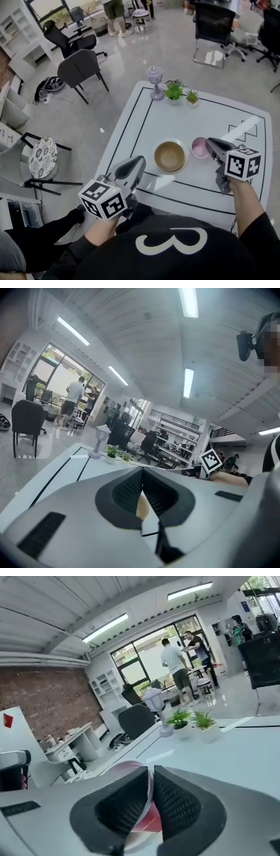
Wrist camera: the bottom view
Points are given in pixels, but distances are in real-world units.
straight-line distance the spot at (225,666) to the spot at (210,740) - 4.31 meters
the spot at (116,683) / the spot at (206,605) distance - 4.25 meters
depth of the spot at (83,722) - 3.48 meters
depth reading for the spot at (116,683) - 4.15 meters
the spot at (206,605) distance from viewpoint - 2.98 meters
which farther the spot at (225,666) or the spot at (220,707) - the spot at (225,666)
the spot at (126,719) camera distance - 1.46 meters
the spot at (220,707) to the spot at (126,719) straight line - 1.77 meters
